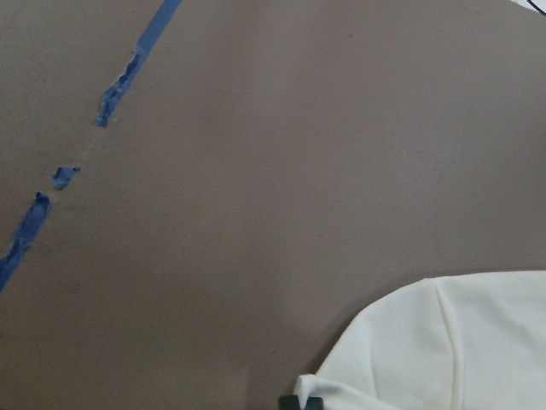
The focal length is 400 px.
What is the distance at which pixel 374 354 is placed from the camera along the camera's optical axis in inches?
8.09

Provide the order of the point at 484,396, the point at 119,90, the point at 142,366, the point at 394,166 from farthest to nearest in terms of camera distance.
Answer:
the point at 394,166
the point at 119,90
the point at 484,396
the point at 142,366

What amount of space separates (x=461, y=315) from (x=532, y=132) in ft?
0.514

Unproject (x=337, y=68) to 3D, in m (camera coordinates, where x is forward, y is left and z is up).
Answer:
(0.272, -0.044, 0.095)

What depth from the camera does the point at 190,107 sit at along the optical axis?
23.8cm

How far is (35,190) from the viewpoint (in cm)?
20.1

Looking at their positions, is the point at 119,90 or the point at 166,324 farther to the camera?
the point at 119,90

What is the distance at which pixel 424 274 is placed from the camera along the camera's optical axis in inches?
9.07

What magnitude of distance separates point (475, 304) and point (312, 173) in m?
0.121

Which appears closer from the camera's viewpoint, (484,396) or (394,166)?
(484,396)

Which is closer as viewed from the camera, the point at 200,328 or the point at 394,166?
the point at 200,328

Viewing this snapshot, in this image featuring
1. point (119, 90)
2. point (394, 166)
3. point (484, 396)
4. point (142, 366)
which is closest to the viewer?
point (142, 366)

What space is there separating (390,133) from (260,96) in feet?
0.291

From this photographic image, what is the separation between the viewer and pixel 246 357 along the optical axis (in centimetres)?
19.4

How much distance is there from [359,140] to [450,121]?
0.073 m

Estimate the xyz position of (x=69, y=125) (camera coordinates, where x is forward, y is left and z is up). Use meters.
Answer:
(0.218, 0.112, 0.045)

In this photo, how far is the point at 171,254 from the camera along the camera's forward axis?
20.4 cm

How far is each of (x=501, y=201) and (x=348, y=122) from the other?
11.3 cm

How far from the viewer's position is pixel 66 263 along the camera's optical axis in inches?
7.56

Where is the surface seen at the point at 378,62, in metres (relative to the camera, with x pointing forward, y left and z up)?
(0.282, -0.075, 0.103)

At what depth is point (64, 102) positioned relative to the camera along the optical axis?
22.2cm

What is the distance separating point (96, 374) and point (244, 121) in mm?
155

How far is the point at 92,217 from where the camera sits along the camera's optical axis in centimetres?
20.3
